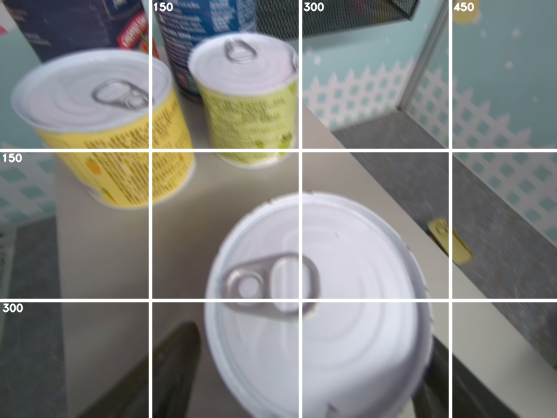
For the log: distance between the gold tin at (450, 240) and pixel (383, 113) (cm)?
53
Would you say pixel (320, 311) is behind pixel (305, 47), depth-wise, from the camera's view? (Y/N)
N
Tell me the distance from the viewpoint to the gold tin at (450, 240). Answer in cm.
50
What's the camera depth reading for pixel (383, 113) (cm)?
86
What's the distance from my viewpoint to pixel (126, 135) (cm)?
13
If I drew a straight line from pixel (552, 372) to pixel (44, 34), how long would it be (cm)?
33
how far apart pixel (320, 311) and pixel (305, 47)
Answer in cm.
64
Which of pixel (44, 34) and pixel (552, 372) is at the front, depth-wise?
pixel (552, 372)
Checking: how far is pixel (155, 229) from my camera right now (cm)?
17
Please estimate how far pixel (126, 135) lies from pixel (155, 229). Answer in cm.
6
